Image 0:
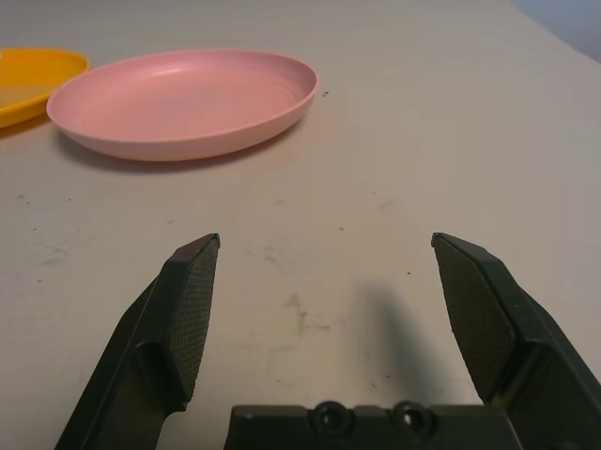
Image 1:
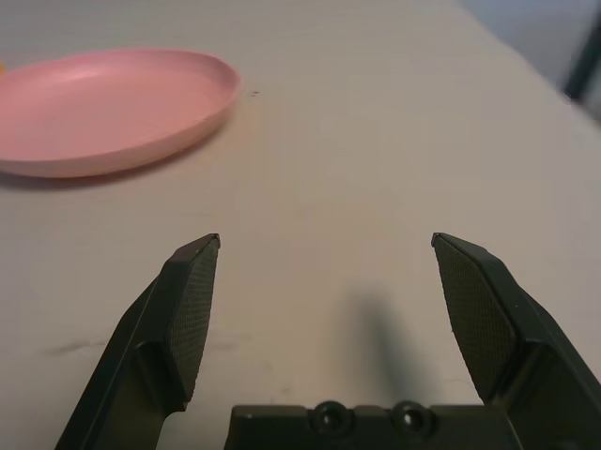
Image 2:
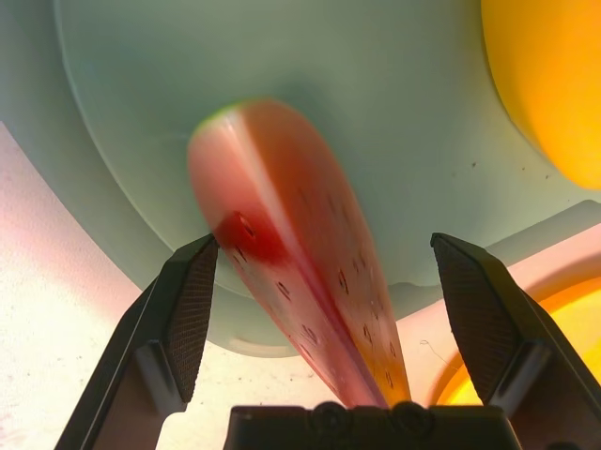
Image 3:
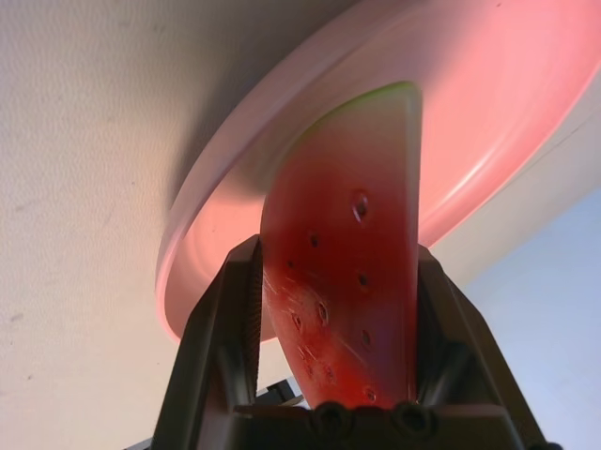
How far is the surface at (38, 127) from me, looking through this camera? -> 8 cm
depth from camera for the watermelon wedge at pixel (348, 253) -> 10 cm
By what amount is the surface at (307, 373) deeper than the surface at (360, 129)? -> 3 cm
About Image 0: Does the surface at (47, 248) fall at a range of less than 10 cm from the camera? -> no
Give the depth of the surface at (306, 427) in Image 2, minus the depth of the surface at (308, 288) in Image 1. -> -10 cm
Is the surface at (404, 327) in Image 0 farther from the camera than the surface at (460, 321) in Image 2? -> yes
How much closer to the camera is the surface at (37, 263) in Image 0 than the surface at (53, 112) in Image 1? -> 10 cm
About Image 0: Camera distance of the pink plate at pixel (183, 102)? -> 29 cm
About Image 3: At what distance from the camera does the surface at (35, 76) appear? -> 7 cm
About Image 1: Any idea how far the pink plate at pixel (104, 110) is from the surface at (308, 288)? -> 22 cm
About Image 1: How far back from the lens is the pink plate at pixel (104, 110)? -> 27 cm
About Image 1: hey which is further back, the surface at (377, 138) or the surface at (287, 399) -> the surface at (377, 138)
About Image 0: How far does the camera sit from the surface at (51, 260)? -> 17 cm
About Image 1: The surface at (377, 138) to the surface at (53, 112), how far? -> 24 cm
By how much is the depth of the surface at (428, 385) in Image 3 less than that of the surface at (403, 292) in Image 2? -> 7 cm
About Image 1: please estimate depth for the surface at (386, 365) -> 14 cm
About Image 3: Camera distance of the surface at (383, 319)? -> 10 cm
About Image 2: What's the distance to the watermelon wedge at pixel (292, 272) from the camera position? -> 10 cm
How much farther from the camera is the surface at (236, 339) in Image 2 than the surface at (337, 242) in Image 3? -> 5 cm
